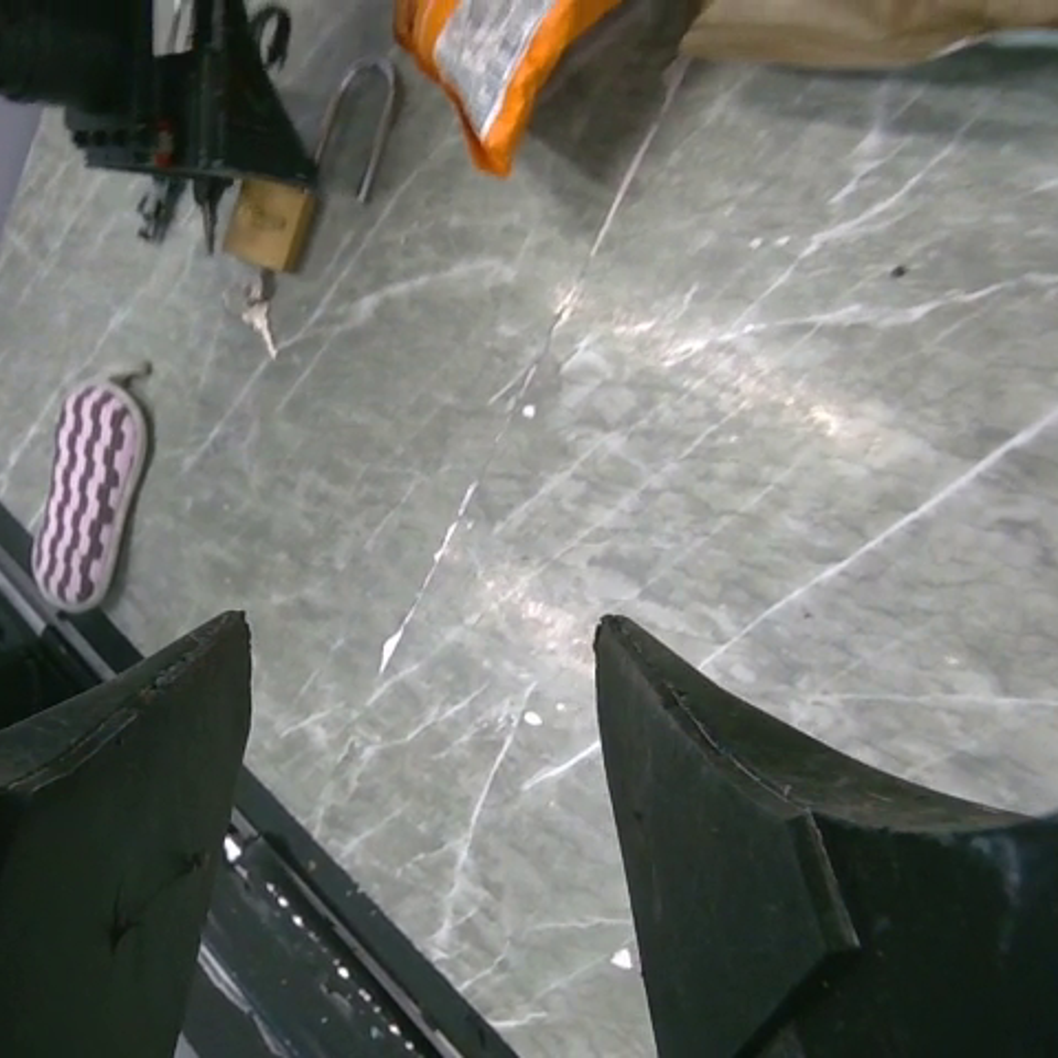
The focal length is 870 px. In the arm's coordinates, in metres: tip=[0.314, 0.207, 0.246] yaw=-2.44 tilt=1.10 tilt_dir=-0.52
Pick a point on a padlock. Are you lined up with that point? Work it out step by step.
Padlock: pixel (272, 219)
Spot straight below the gripper: (779, 626)
Offset right in the picture: about -0.266 m
Offset up in the picture: about 0.232 m
Picture right, in the arm's axes = (cos(yaw), sin(yaw)) = (cos(-2.44), sin(-2.44)) = (-0.764, -0.645)
Picture up, in the arm's axes = (-sin(yaw), cos(yaw)) = (0.645, -0.764)
Move = offset right * picture right + offset up * picture up = -0.266 * (-0.764, -0.645) + 0.232 * (0.645, -0.764) = (0.353, -0.006) m
Goal = tip + move = (0.314, 0.207) + (0.353, -0.006) = (0.667, 0.201) m
Length of the move = sqrt(0.353^2 + (-0.006)^2) = 0.353 m
Lined up (within 0.02 m)? 0.353 >= 0.02, so no
